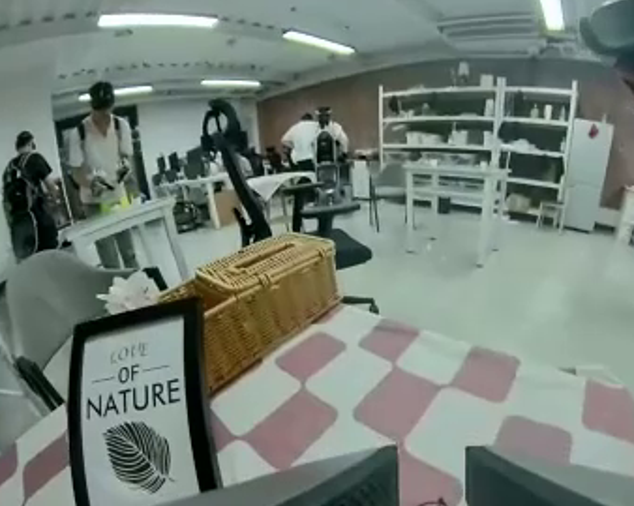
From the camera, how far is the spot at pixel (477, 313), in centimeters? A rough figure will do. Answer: around 147 cm
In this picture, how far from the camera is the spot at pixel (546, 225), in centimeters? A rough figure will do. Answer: around 300 cm
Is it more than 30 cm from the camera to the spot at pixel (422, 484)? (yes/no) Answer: no
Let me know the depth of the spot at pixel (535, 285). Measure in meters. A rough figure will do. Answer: around 1.64 m
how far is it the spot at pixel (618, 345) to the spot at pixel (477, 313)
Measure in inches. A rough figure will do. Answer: around 34 in
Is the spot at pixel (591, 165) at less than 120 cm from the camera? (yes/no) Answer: no
